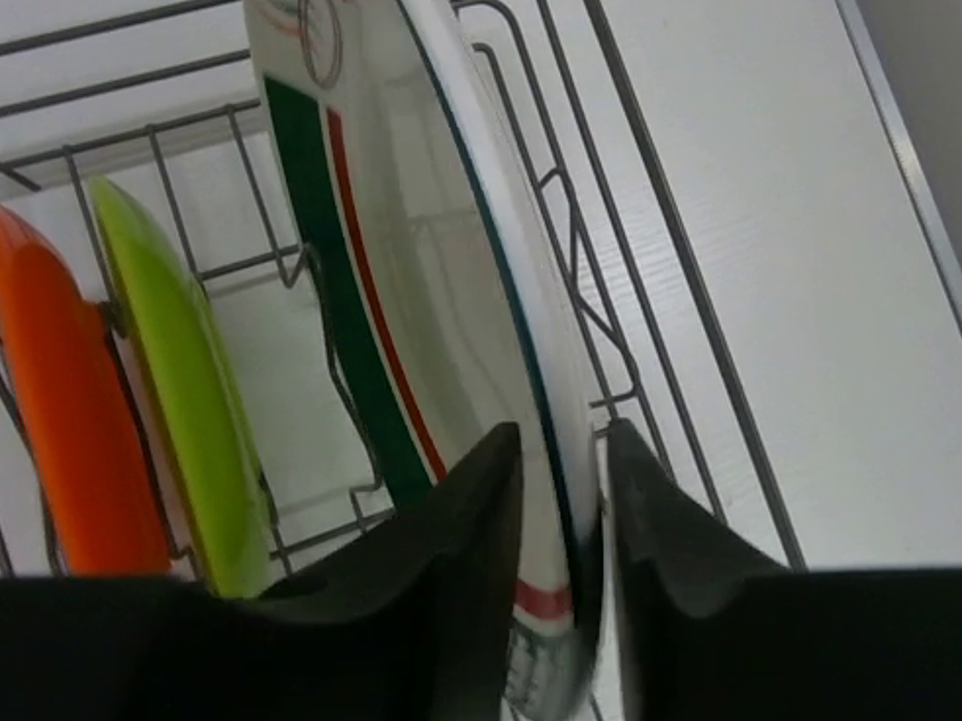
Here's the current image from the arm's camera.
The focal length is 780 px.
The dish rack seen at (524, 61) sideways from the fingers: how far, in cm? 2.4 cm to the left.
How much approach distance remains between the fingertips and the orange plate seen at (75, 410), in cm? ~2.1 cm.
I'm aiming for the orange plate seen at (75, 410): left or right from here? Left.
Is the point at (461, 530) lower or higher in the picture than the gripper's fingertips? Lower.
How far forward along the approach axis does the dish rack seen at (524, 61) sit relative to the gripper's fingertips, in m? ~0.236 m.
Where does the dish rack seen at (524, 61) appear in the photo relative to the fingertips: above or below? Above.
